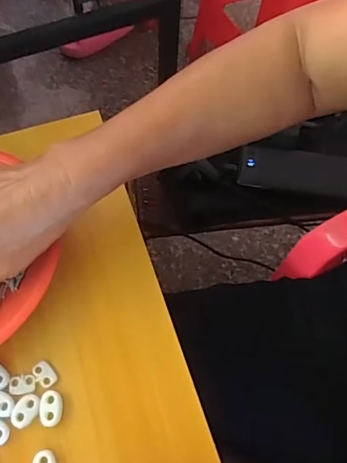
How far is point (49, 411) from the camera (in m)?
0.30
